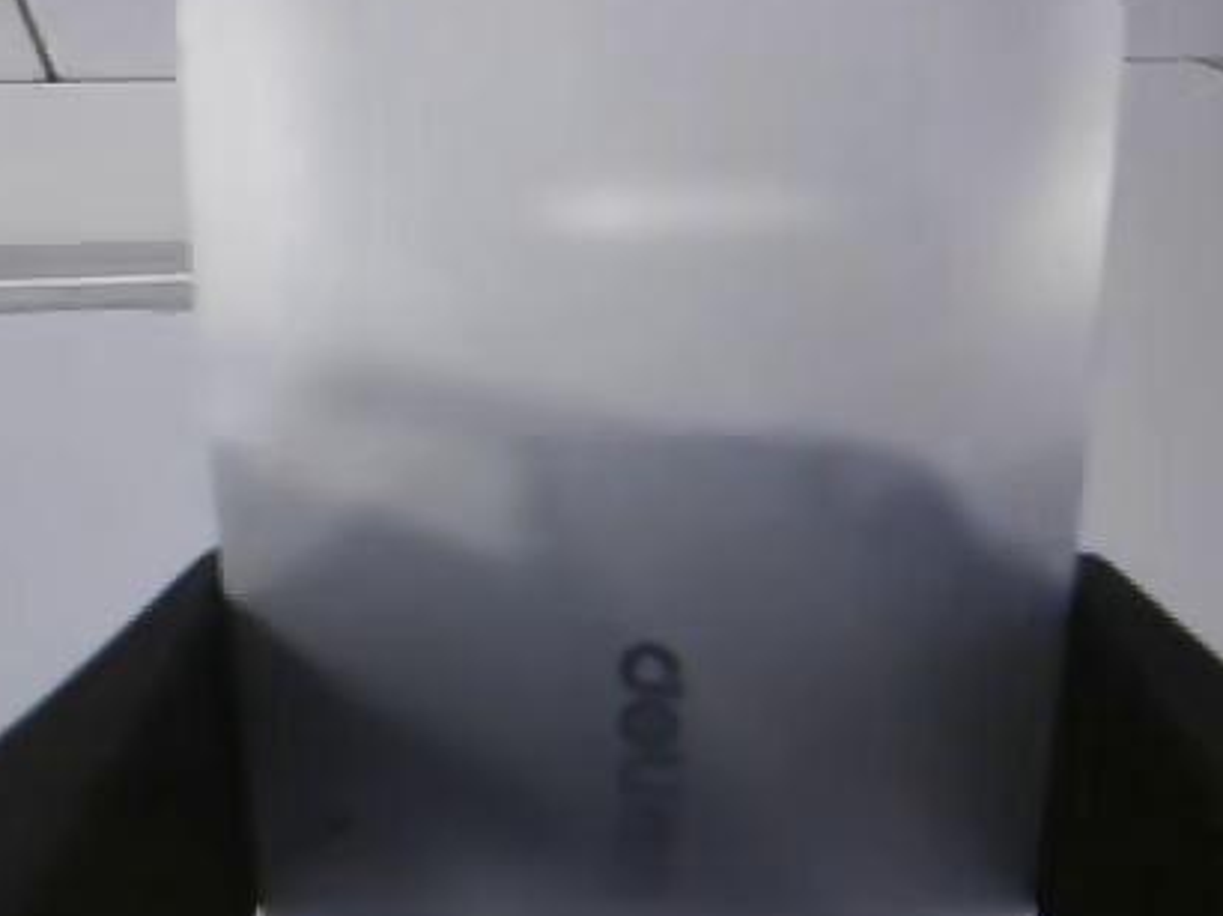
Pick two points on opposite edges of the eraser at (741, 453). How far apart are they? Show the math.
Actual size: about 5.9 cm
Edges: (213, 453), (1081, 453)
Size in the image = 1081 - 213 = 868 px
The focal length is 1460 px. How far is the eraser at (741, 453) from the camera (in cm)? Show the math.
Depth = focal length * actual size / size in the image = 1460 * 5.9 / 868 = 9.9 cm
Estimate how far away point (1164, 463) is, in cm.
52.8
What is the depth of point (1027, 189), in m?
0.095
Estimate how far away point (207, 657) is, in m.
0.099
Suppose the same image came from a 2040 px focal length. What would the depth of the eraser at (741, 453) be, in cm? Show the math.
Depth = focal length * actual size / size in the image = 2040 * 5.9 / 868 = 13.9 cm
